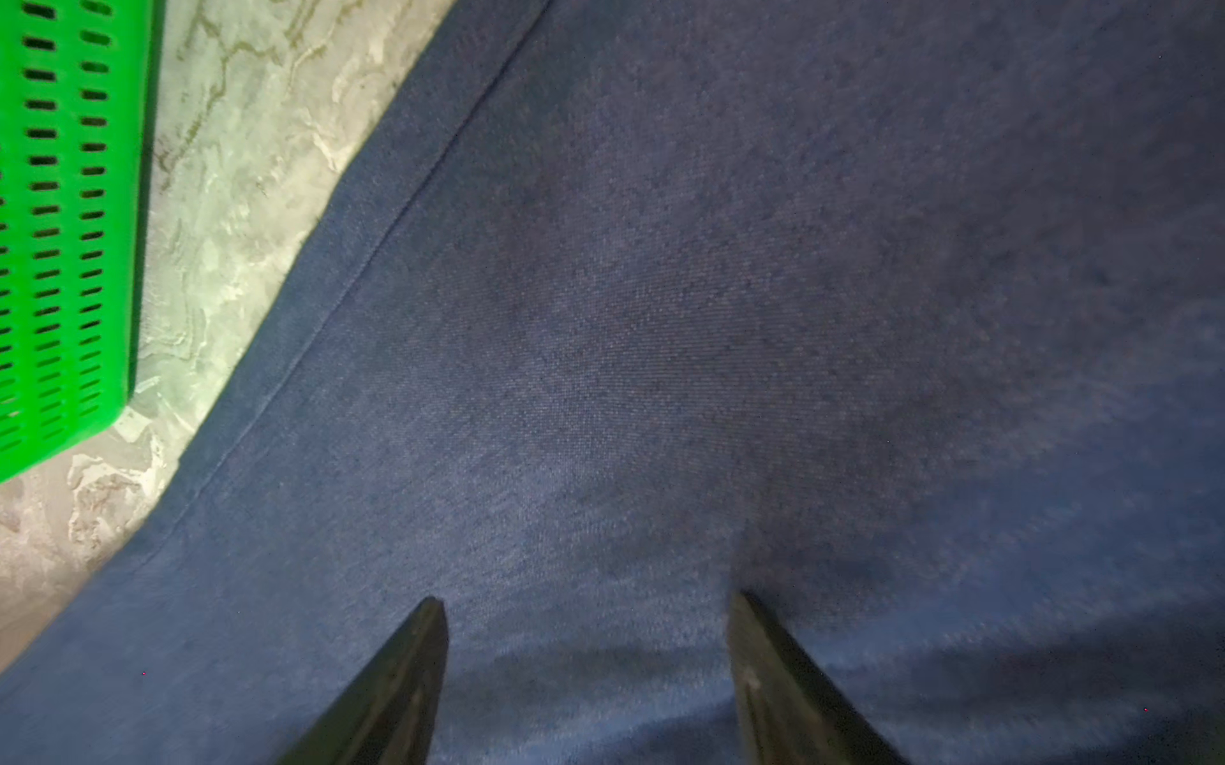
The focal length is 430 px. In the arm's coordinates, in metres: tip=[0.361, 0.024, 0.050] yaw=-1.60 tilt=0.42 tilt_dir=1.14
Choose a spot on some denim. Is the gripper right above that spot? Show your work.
Denim: at (755, 296)
Going straight down, the gripper lands at: (622, 527)
Offset right in the picture ≈ 0.028 m
Offset up in the picture ≈ 0.063 m
Picture right, in the arm's axes = (cos(yaw), sin(yaw)) = (cos(-1.60), sin(-1.60)) = (-0.029, -1.000)
Picture up, in the arm's axes = (-sin(yaw), cos(yaw)) = (1.000, -0.029)
Move = offset right × picture right + offset up × picture up = 0.028 × (-0.029, -1.000) + 0.063 × (1.000, -0.029) = (0.062, -0.030) m
Goal = tip + move = (0.361, 0.024) + (0.062, -0.030) = (0.423, -0.006) m
Length of the move = √(0.062² + (-0.030)²) = 0.069 m
Lined up (within 0.02 m)? 0.069 ≥ 0.02, so no
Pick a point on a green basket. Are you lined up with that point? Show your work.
Green basket: at (74, 46)
Going straight down, the gripper lands at: (622, 527)
Offset right in the picture ≈ -0.143 m
Offset up in the picture ≈ 0.120 m
Picture right, in the arm's axes = (cos(yaw), sin(yaw)) = (cos(-1.60), sin(-1.60)) = (-0.029, -1.000)
Picture up, in the arm's axes = (-sin(yaw), cos(yaw)) = (1.000, -0.029)
Move = offset right × picture right + offset up × picture up = -0.143 × (-0.029, -1.000) + 0.120 × (1.000, -0.029) = (0.124, 0.140) m
Goal = tip + move = (0.361, 0.024) + (0.124, 0.140) = (0.485, 0.164) m
Length of the move = √(0.124² + 0.140²) = 0.187 m
Lined up (within 0.02 m)? 0.187 ≥ 0.02, so no
